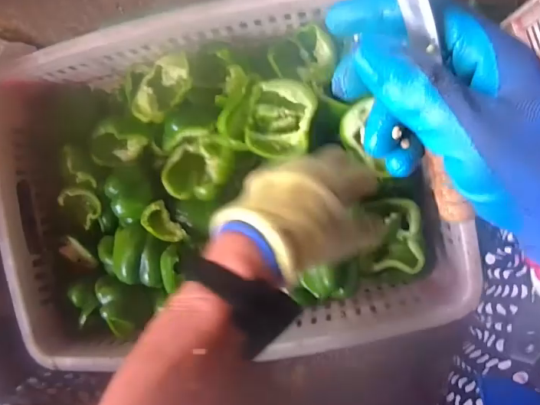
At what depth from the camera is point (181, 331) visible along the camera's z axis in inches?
12.32

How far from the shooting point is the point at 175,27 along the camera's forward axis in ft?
1.466

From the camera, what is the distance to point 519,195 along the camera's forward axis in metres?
0.157

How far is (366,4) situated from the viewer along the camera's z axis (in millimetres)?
197

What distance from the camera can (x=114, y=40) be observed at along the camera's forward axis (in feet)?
1.495

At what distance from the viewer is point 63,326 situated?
522 mm

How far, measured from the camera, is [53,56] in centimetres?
46.4

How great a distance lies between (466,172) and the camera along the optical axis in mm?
163

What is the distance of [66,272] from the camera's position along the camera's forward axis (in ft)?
1.763
